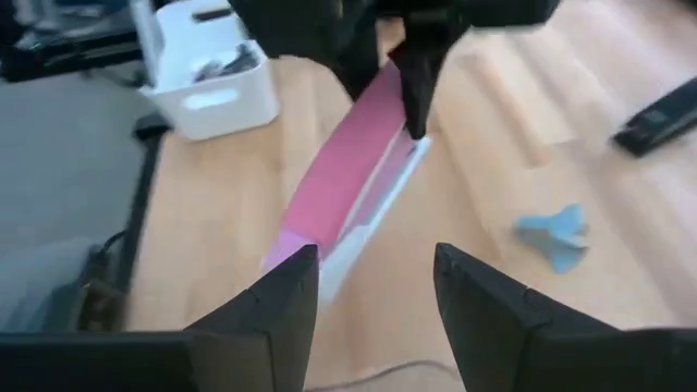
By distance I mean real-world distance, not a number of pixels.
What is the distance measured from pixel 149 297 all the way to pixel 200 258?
0.182 ft

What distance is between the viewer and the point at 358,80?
23.0 centimetres

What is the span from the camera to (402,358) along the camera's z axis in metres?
0.271

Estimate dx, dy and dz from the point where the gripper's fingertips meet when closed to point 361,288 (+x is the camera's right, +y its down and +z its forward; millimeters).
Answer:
(3, 59, 198)

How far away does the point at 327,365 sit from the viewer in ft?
0.900

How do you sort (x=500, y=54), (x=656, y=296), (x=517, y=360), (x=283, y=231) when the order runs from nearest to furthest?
(x=517, y=360)
(x=283, y=231)
(x=656, y=296)
(x=500, y=54)

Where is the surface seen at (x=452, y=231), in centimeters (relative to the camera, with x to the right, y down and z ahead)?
(10.0, 3.1, 32.8)

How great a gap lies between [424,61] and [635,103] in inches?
13.87

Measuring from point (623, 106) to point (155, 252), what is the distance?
0.529 metres

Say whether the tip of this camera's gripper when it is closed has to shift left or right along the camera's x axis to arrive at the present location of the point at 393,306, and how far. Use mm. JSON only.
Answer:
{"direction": "right", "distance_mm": 30}

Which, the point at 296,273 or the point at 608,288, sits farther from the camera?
the point at 608,288

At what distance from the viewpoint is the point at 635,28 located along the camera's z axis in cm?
46.9

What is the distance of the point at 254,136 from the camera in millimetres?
430

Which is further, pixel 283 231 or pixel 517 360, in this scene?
pixel 283 231

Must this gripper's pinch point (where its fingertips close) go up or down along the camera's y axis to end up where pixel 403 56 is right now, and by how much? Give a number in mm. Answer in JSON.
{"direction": "up", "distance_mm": 95}

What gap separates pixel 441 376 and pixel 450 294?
0.676ft

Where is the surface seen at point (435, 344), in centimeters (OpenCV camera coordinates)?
(7.0, 11.4, 27.5)

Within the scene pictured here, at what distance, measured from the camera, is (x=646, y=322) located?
267mm

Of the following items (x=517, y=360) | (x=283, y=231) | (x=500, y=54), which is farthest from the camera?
(x=500, y=54)

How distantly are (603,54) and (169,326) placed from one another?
584 mm

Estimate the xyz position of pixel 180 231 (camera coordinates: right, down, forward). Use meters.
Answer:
(-0.169, 0.034, 0.362)

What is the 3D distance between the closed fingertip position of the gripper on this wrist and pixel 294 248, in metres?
0.092

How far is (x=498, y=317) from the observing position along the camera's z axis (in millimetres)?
69

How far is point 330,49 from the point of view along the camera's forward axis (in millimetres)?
199

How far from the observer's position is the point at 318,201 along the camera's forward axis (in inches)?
7.75

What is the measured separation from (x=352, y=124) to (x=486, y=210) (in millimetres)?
188
